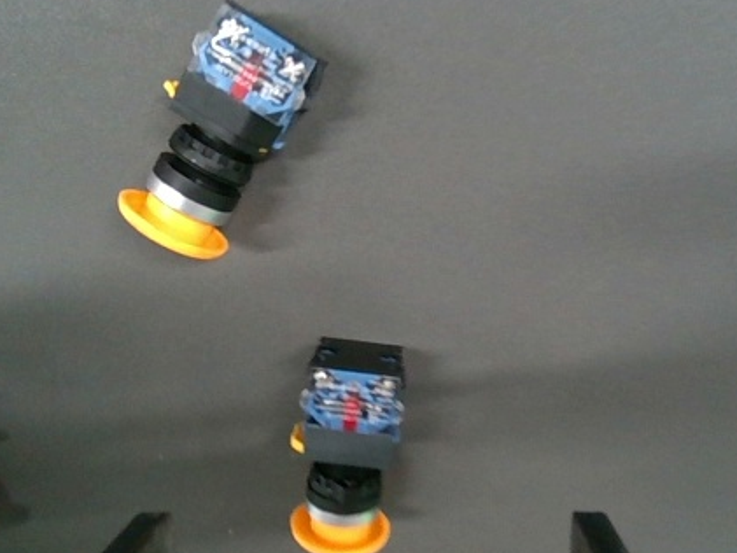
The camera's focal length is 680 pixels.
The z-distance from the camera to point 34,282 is 0.266m.
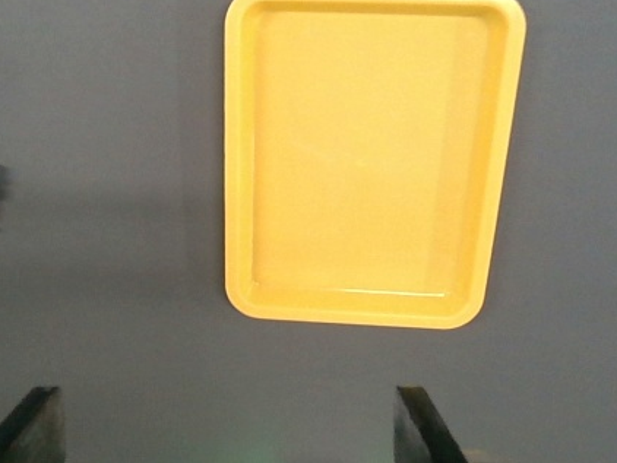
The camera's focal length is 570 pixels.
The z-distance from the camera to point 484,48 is 0.538m.
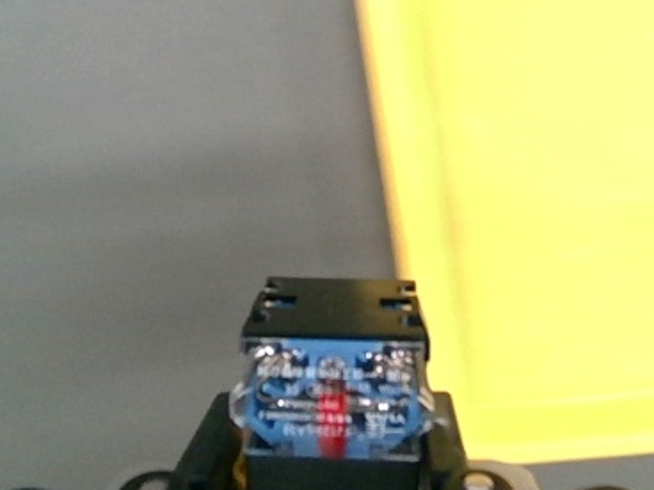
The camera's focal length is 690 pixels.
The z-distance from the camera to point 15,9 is 0.397m.
